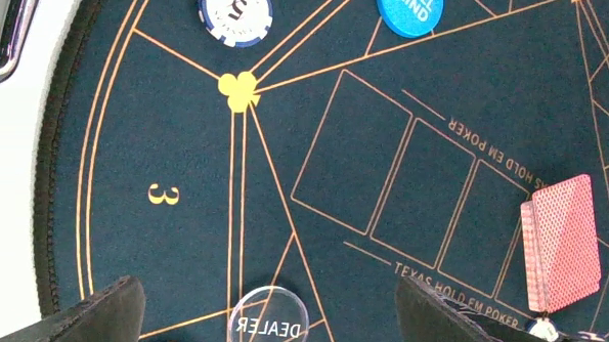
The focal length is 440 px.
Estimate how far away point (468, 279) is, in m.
0.326
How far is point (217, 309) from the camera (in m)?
0.256
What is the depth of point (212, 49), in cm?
24.3
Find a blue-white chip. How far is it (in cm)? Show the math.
Location: (234, 10)
Edges: (200, 17), (272, 17)
Span in the image = 272 - 200 = 72 px
Real span: about 4.0 cm
Distance = focal length * real span / span in the image = 440 * 4.0 / 72 = 24.4 cm
